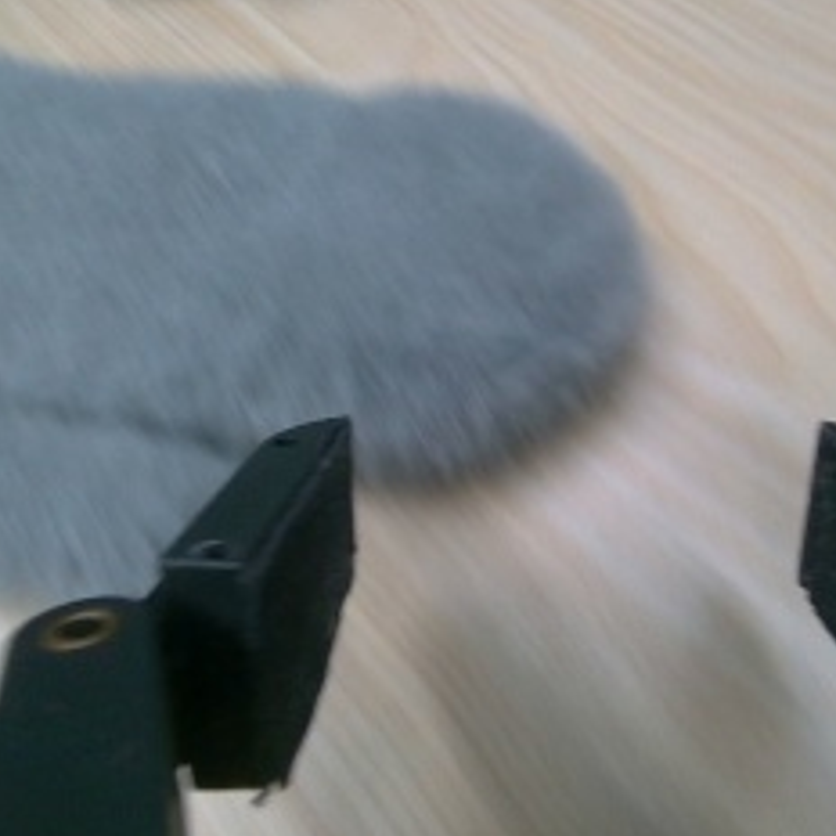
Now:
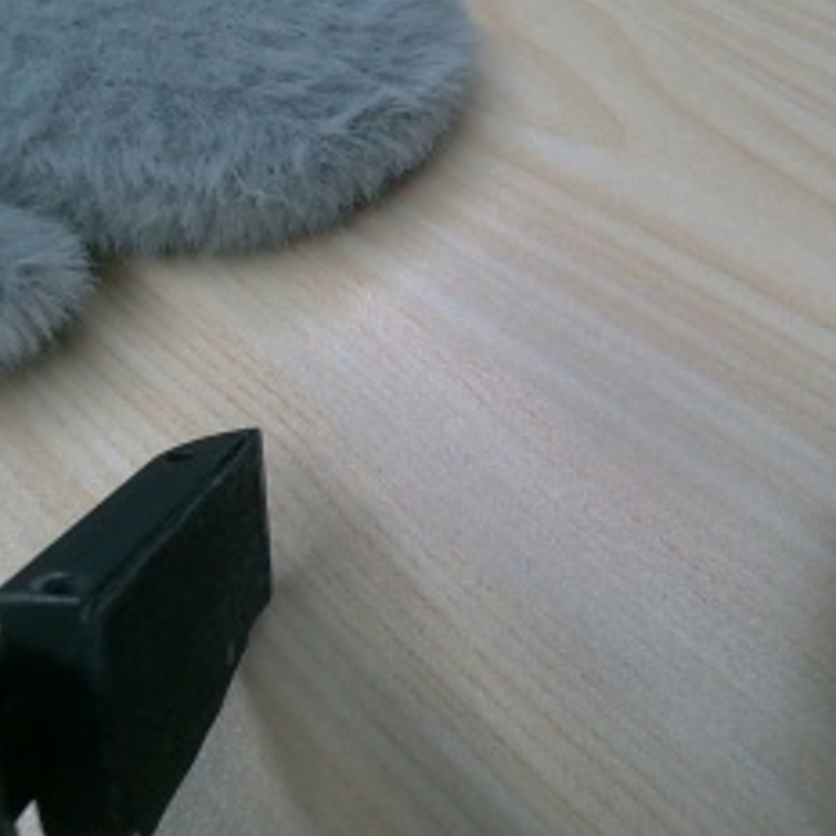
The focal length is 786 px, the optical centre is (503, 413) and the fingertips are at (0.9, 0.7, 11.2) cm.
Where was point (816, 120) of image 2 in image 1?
out of view
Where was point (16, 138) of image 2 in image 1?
[218, 386]
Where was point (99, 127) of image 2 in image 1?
[293, 379]
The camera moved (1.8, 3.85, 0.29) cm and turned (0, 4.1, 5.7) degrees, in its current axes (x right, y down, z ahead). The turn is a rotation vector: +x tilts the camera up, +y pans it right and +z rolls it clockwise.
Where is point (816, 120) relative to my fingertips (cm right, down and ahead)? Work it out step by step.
In image 1: out of view, so can't triangulate
Depth by eye: about 14.6 cm
Right of the camera = (x - centre x) * depth / focal length = (816 - 503) * 14.6 / 786 = 5.8 cm
Down from the camera = (y - centre y) * depth / focal length = (120 - 413) * 14.6 / 786 = -5.4 cm
Offset = (right, down, depth) - fingertips = (5.8, -5.4, 14.6) - (0.9, 0.7, 11.2) = (4.9, -6.1, 3.4) cm
Between the fingers? no
